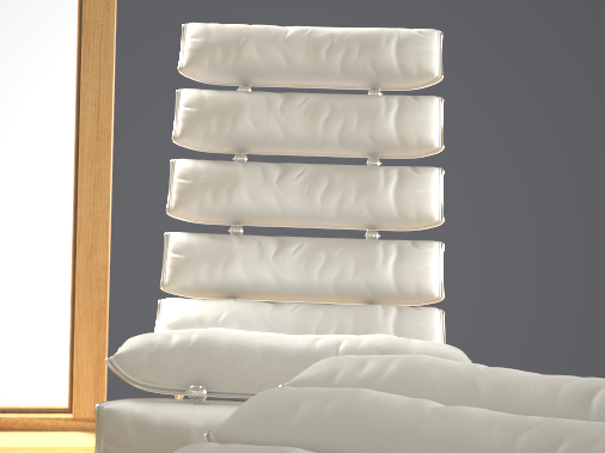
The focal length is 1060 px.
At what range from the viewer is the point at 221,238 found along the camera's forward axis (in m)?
2.12

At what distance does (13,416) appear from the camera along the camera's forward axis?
8.45 feet

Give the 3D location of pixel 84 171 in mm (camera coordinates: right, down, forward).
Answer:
(-530, -134, 2563)

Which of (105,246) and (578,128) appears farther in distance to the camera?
(578,128)

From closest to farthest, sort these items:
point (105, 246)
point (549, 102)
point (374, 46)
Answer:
point (374, 46) → point (105, 246) → point (549, 102)

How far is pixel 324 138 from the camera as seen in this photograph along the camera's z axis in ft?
7.22

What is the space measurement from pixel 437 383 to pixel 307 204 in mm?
1025

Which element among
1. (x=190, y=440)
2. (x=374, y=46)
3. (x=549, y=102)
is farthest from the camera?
(x=549, y=102)

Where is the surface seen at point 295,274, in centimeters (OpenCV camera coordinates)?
(-1, 9, 210)

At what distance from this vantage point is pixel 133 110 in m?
2.60

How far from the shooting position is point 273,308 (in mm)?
2055

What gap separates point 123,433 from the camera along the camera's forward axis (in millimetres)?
1501

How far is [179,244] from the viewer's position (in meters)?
2.12

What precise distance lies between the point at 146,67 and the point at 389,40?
26.1 inches

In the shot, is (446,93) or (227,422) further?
(446,93)

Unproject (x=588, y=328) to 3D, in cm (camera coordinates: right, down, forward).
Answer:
(75, 27, 281)

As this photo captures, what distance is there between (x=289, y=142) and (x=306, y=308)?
371 mm

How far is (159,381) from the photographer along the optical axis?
5.21 feet

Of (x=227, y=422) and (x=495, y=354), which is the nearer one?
(x=227, y=422)

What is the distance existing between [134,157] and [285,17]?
0.51m

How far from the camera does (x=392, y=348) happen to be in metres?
1.60

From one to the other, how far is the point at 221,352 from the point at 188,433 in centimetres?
15

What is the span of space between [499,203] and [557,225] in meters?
0.17
